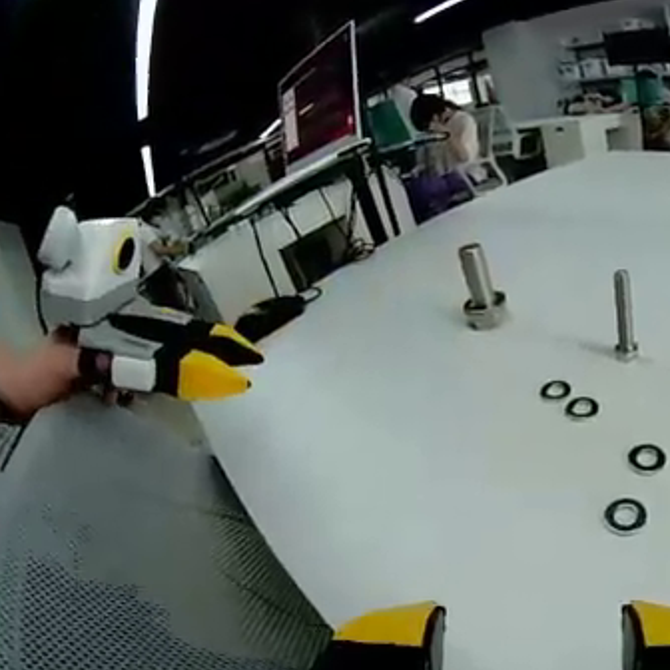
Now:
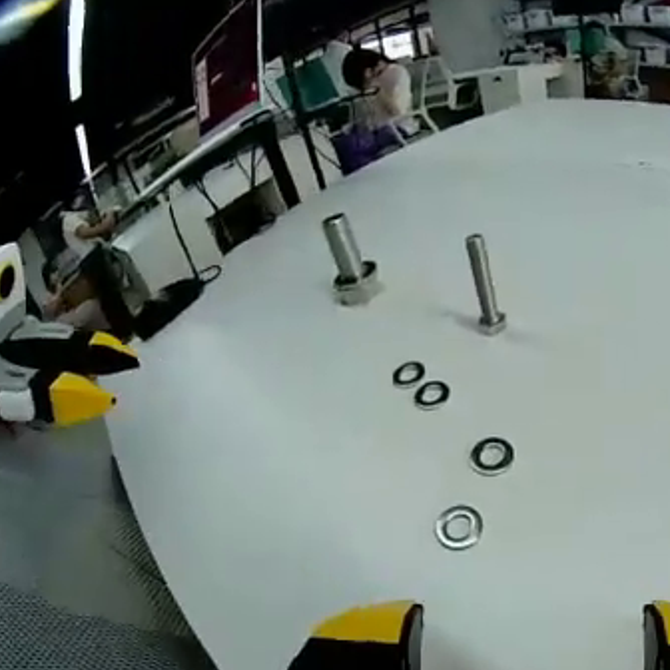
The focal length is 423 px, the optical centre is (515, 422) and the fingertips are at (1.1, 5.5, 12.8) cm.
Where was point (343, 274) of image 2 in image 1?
[475, 300]
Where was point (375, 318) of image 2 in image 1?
[504, 342]
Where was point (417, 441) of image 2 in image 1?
[572, 447]
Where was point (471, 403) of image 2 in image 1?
[619, 416]
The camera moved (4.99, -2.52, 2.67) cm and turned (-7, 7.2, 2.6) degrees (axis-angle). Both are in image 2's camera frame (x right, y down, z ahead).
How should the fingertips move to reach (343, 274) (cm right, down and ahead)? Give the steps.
Match in image 1: (475, 300)
Lens distortion: too large to triangulate
Estimated depth ≈ 28.4 cm
Right of the camera ≈ -12.8 cm
Down from the camera ≈ -11.2 cm
From the fingertips = (right, down, depth) - fingertips = (-12.8, -11.2, 28.4) - (1.1, 5.5, 12.8) = (-13.9, -16.7, 15.6) cm
Between the fingers? no
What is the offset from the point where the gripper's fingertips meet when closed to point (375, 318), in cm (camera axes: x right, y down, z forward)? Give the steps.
Match in image 1: (504, 342)
Lens distortion: too large to triangulate
Estimated depth ≈ 28.0 cm
Right of the camera ≈ -9.8 cm
Down from the camera ≈ -7.4 cm
From the fingertips = (right, down, depth) - fingertips = (-9.8, -7.4, 28.0) - (1.1, 5.5, 12.8) = (-10.9, -12.9, 15.2) cm
Between the fingers? no
